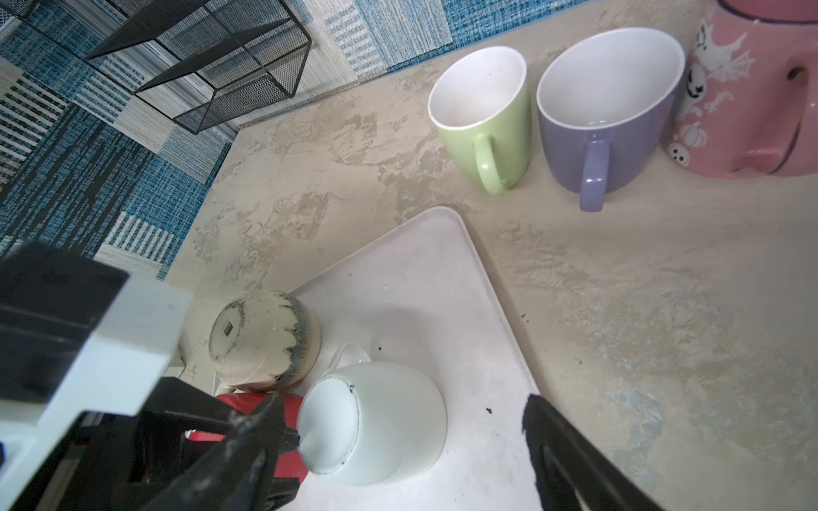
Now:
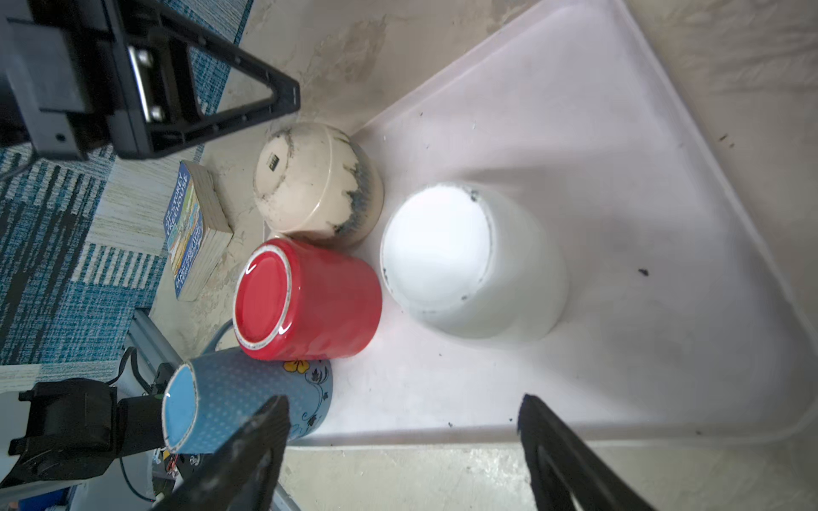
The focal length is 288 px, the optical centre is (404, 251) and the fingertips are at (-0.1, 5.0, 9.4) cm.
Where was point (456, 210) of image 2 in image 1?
[339, 398]
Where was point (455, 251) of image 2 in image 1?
[337, 429]
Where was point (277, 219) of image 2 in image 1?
[227, 376]
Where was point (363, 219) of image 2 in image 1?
[301, 365]
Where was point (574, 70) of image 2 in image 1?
[443, 259]
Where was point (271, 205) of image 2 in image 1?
[222, 365]
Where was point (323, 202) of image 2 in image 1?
[266, 360]
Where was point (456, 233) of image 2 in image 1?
[338, 415]
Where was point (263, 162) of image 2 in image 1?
[219, 327]
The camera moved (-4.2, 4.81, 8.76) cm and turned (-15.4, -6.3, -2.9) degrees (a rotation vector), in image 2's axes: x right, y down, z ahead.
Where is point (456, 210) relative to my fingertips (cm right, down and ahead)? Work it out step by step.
Same point in image 1: (339, 398)
Lens distortion: small, but non-square pixels can throw off triangulation
Estimated depth ~ 11.3 cm
Right of the camera = (x - centre x) * depth / focal length = (456 - 404) * 11.3 / 288 = 2.0 cm
Down from the camera = (y - centre y) * depth / focal length = (210 - 251) * 11.3 / 288 = -1.6 cm
Offset = (right, down, depth) - fingertips = (2.0, -1.6, 11.3) - (-0.1, 5.0, 9.4) = (2.1, -6.6, 1.9) cm
If I closed now, would that point be between the fingertips? no
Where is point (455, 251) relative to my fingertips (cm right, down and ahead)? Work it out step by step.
Same point in image 1: (337, 429)
Lens distortion: small
With the camera's turn undone = (337, 429) rotated by (15.4, 6.3, 2.9) degrees = (369, 331)
Disparity in x = 369 - 455 = -86 px
Pixels from centre = 369 - 404 = -35 px
Depth = (focal length * move right - pixels from centre * move ahead) / disparity = (288 * (-4.2) - (-35) * 8.76) / (-86) = (-1209.6 - (-306.6)) / (-86) = -903 / (-86) = 10.5 cm
Right of the camera = (x - centre x) * depth / focal length = (455 - 404) * 10.5 / 288 = 1.9 cm
Down from the camera = (y - centre y) * depth / focal length = (251 - 251) * 10.5 / 288 = 0.0 cm
Offset = (right, down, depth) - fingertips = (1.9, 0.0, 10.5) - (-0.1, 5.0, 9.4) = (2.0, -5.0, 1.1) cm
If I closed now, would that point be between the fingertips? no
